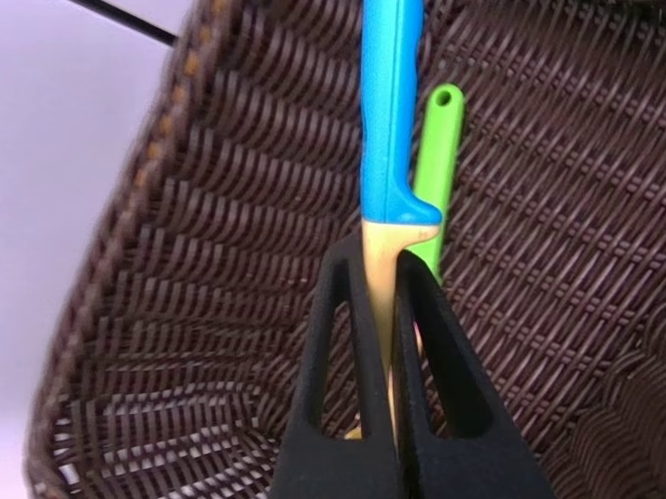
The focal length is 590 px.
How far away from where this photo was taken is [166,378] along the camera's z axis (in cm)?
24.9

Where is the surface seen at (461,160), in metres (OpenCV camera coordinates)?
(0.052, -0.036, 0.237)

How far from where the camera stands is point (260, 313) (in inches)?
10.38

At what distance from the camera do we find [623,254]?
20.2cm

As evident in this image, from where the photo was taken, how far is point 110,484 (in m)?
0.23

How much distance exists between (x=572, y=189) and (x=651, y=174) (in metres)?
0.03

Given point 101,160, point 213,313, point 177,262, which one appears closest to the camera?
point 101,160

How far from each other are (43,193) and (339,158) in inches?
4.46

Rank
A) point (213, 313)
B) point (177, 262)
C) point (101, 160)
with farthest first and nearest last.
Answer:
1. point (213, 313)
2. point (177, 262)
3. point (101, 160)

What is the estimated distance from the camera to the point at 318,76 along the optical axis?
0.22 metres

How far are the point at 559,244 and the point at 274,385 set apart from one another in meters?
0.15

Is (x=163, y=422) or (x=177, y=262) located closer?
(x=177, y=262)

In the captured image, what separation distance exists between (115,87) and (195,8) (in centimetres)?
3.6

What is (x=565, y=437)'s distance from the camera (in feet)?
0.68

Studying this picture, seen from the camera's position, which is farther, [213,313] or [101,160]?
[213,313]

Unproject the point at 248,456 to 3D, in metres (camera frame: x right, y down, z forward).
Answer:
(-0.040, 0.098, 0.269)

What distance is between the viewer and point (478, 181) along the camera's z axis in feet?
0.77

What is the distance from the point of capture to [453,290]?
9.20 inches

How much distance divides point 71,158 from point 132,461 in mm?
127

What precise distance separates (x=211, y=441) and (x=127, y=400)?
0.05m

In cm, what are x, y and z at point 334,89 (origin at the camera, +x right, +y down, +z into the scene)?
(0.0, -6.1, 22.7)

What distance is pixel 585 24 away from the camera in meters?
0.21

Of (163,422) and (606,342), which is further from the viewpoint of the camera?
(163,422)
